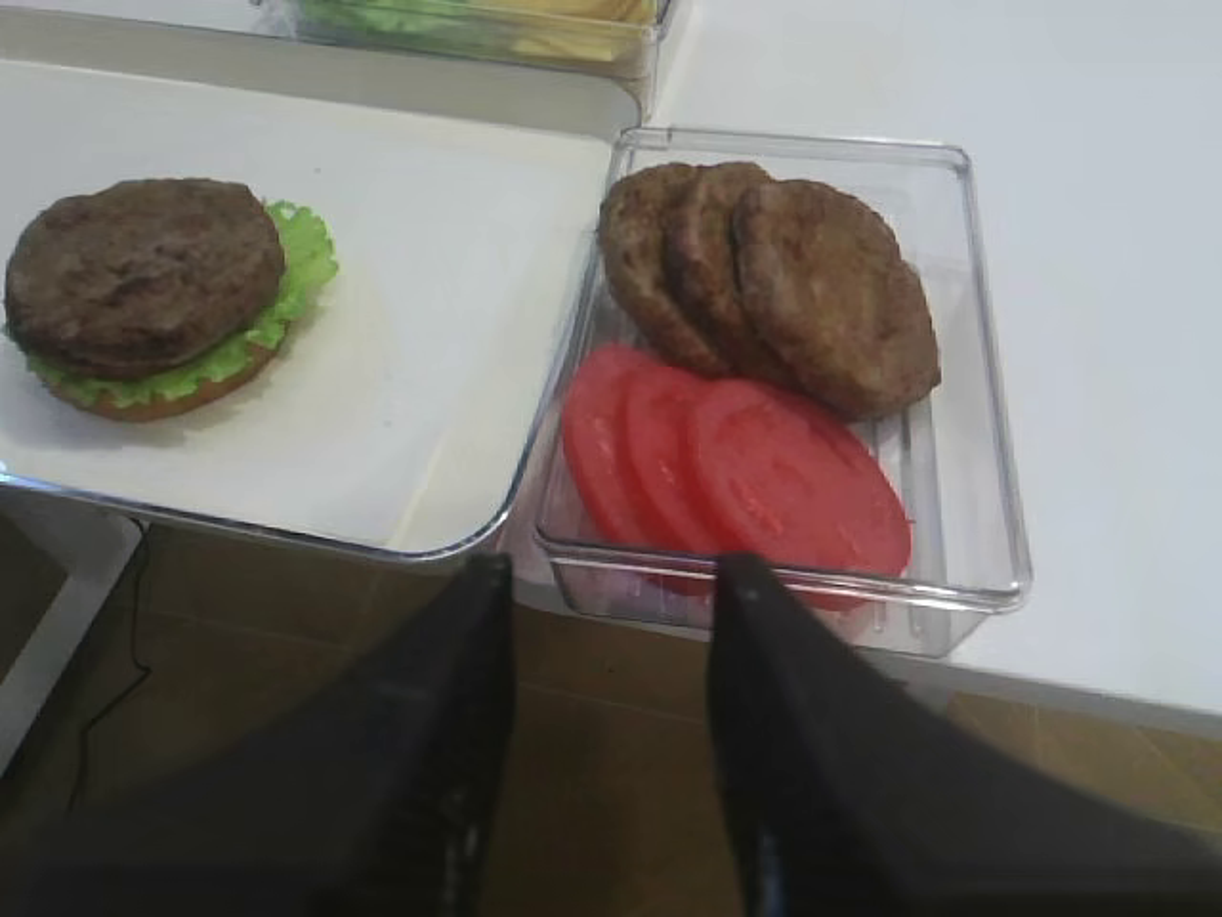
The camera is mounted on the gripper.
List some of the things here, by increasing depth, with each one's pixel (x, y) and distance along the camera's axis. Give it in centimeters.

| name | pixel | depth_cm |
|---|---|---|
| red tomato slice | [590, 413] | 27.4 |
| red tomato slice | [778, 472] | 28.6 |
| red tomato slice | [659, 400] | 28.9 |
| brown burger patty | [699, 251] | 30.4 |
| brown burger patty | [631, 232] | 31.3 |
| brown burger patty | [825, 279] | 31.6 |
| brown burger patty | [128, 279] | 32.1 |
| clear plastic container | [948, 457] | 32.3 |
| green lettuce leaf | [308, 245] | 36.0 |
| white tray | [459, 201] | 40.8 |
| clear plastic container | [627, 52] | 41.5 |

